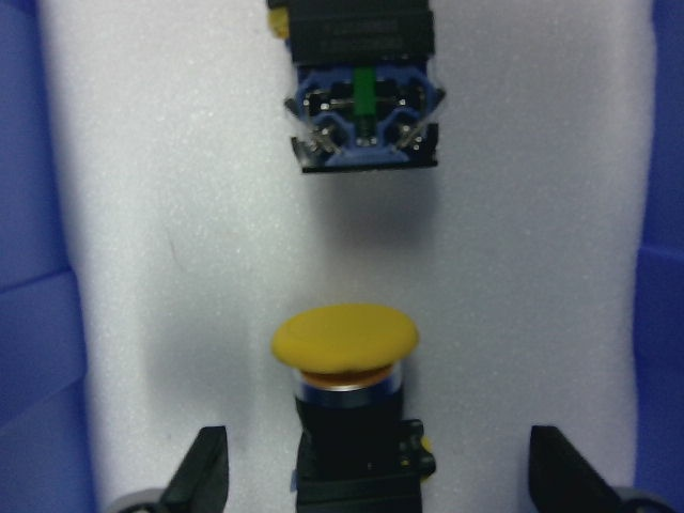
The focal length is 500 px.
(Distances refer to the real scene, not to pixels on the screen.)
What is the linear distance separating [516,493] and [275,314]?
3.82 inches

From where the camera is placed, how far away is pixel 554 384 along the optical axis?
0.509 ft

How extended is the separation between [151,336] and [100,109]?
6.8cm

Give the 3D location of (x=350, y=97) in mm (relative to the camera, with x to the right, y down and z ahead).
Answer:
(1, -37, 113)

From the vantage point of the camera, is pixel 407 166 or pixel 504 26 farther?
pixel 504 26

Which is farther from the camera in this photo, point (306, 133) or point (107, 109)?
point (107, 109)

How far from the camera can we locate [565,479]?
0.399ft

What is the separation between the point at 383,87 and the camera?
0.112 metres

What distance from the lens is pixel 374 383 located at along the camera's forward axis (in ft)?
0.405

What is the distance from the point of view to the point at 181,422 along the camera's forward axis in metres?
0.156

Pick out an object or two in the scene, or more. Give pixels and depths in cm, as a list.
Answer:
- yellow-capped black push-button switch (344,340): 12.9 cm

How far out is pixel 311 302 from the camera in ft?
0.496

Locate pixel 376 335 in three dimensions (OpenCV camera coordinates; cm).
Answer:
(0.8, 2.0, 13.1)

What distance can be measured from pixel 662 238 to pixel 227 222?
0.124 m

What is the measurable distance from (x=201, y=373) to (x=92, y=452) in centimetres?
4.4

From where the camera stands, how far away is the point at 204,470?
122 mm

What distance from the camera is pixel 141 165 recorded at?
0.144m

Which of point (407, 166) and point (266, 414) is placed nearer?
point (407, 166)
